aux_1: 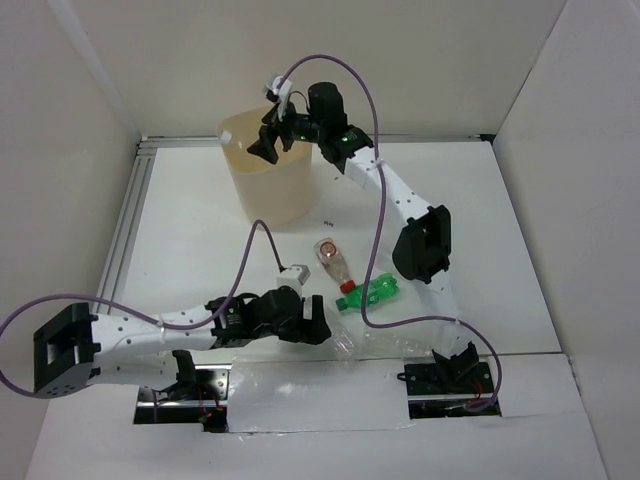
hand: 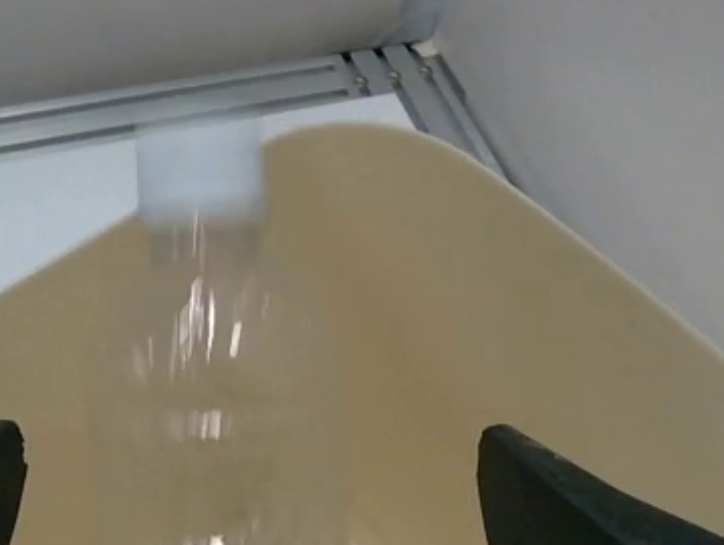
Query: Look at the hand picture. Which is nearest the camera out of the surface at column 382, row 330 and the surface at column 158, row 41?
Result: surface at column 382, row 330
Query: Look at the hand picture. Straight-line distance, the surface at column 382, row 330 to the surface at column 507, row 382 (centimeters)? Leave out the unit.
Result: 4.8
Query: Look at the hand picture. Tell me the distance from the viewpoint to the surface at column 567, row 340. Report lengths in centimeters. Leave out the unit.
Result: 24.2
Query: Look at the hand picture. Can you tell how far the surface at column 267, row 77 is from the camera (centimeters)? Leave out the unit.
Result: 65.0
